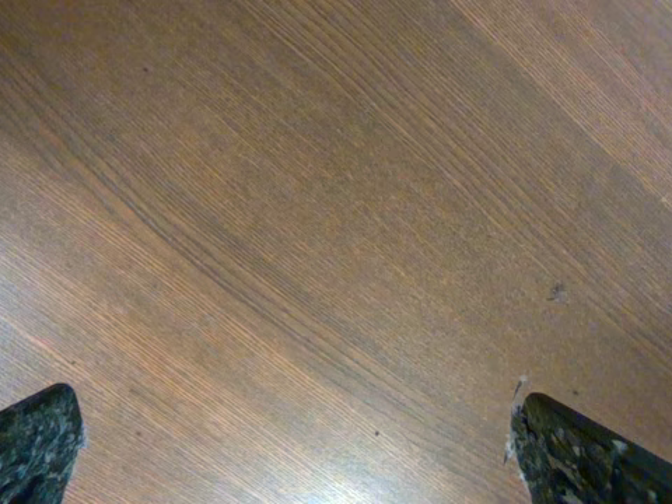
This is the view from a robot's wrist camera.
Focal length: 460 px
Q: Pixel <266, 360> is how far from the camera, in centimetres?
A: 33.0
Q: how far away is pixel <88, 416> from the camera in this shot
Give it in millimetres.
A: 308
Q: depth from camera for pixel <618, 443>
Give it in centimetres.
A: 7.4
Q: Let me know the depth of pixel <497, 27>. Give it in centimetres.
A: 35.4
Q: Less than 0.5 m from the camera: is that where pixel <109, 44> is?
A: Yes.
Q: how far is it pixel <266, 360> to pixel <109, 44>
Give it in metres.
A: 0.247
